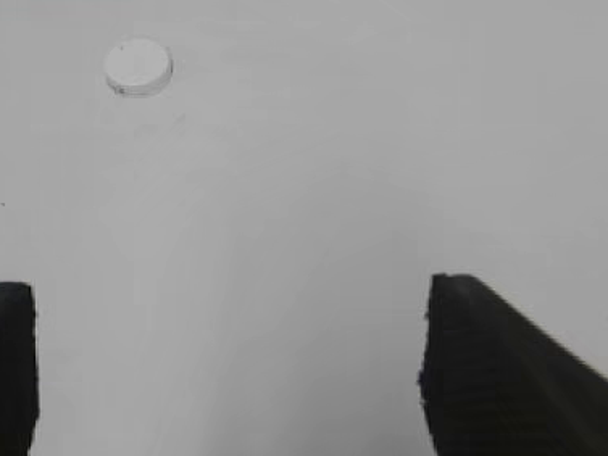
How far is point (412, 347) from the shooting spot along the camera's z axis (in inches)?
13.95

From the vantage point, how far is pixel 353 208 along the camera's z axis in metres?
0.393

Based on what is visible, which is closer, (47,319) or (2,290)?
(2,290)

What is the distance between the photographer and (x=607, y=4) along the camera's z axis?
47.7cm

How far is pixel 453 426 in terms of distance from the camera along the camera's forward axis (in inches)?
4.43

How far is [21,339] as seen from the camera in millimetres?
110

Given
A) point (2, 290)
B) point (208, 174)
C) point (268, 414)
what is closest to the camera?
point (2, 290)

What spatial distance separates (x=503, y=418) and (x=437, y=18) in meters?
0.402

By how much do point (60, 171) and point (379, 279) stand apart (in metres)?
0.171

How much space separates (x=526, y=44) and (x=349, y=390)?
0.768 feet

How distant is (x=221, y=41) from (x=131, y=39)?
0.173ft

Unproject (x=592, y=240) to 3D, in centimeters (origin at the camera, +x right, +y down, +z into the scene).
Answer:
(13.5, 0.5, 38.8)

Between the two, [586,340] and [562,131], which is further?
[562,131]

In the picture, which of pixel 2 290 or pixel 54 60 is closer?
pixel 2 290

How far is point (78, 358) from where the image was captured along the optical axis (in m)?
0.345

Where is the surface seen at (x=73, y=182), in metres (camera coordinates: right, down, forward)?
(-0.117, -0.023, 0.395)

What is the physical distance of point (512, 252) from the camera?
0.383m

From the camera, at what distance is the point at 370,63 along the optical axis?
1.465 feet

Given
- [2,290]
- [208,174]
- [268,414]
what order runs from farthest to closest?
1. [208,174]
2. [268,414]
3. [2,290]

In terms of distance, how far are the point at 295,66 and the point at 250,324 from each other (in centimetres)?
16.1

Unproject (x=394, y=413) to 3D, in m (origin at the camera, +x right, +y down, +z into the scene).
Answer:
(0.037, 0.076, 0.338)

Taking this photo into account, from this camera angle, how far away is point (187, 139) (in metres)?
0.413

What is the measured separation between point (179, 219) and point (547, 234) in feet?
0.578
